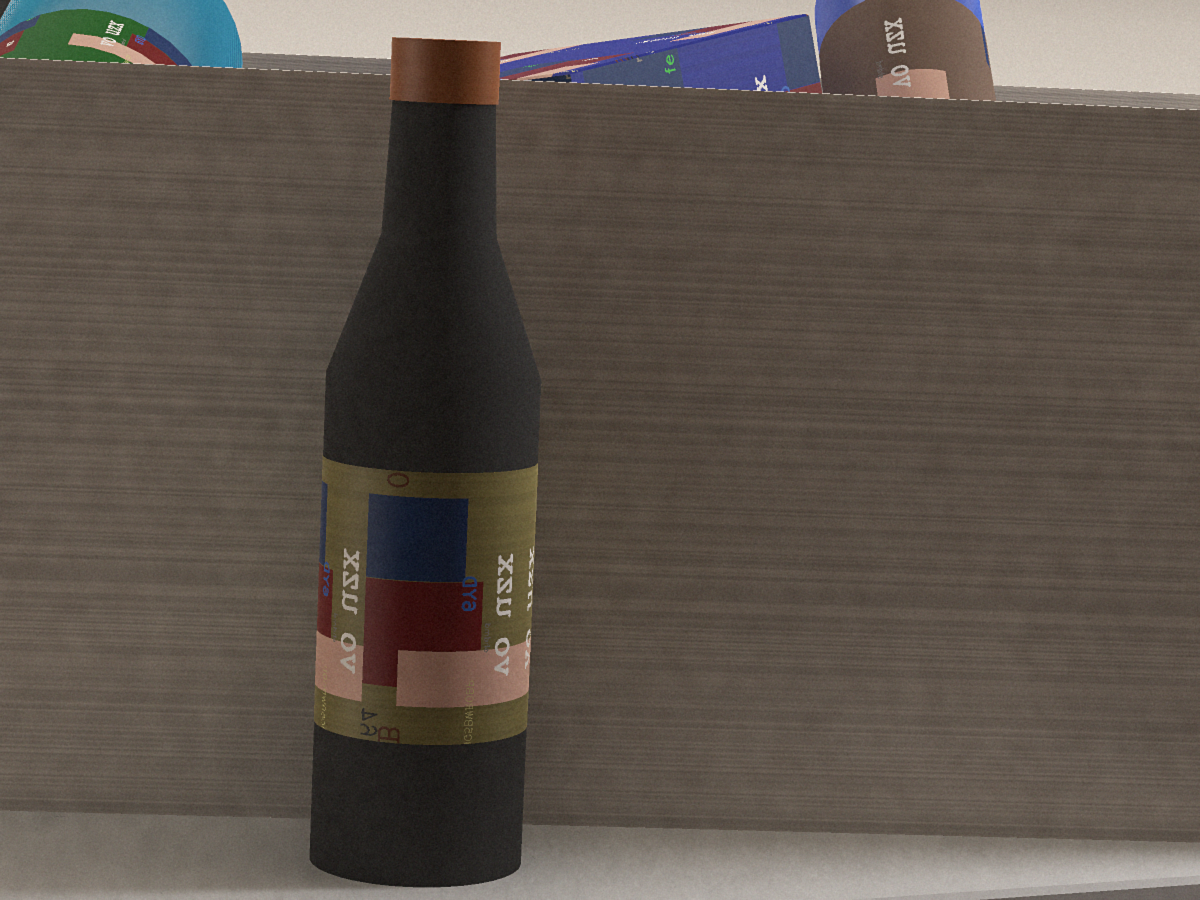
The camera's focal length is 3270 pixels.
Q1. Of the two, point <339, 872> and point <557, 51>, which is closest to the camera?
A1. point <339, 872>

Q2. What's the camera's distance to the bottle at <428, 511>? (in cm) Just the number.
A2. 88

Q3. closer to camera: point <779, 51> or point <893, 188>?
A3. point <893, 188>

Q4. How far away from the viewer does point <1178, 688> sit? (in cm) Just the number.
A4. 98

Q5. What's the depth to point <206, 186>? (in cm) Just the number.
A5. 94

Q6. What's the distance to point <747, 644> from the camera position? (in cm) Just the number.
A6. 97

